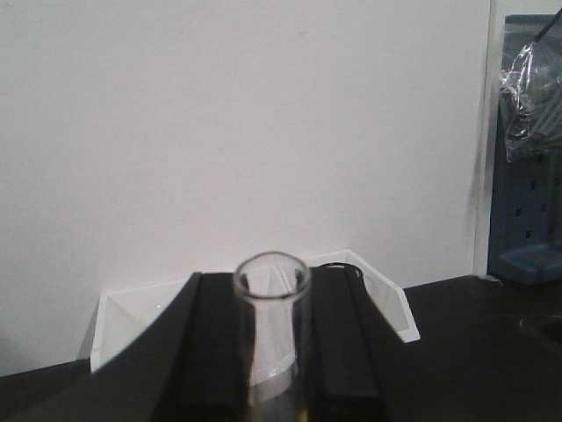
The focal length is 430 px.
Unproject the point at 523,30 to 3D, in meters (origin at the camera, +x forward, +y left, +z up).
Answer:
(0.843, -0.487, 0.312)

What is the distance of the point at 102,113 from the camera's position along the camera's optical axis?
0.67 m

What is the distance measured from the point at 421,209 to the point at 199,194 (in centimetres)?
46.2

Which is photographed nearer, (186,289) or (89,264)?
(186,289)

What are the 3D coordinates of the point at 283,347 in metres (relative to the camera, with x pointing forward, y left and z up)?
(0.096, -0.003, -0.034)

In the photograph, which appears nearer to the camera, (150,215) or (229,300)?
(229,300)

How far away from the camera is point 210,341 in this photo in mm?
88

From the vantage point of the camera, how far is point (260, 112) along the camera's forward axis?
0.75 m

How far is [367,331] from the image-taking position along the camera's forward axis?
0.09 metres

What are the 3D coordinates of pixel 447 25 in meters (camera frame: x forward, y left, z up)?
(0.825, -0.332, 0.315)

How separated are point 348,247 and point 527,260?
1.290 ft

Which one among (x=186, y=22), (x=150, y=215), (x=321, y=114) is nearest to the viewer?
(x=186, y=22)

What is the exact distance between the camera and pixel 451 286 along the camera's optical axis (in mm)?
936

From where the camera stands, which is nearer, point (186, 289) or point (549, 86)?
point (186, 289)

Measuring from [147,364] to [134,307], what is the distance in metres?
0.72

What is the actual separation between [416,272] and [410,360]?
3.011 ft

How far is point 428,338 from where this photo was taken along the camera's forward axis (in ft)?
2.49

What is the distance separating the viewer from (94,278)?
727mm

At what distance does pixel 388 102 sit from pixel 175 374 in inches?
31.99

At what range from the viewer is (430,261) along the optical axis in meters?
0.94

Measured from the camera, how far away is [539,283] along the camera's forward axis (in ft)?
2.96

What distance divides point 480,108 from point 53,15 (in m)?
0.79

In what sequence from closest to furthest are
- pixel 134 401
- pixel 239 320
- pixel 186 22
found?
1. pixel 134 401
2. pixel 239 320
3. pixel 186 22
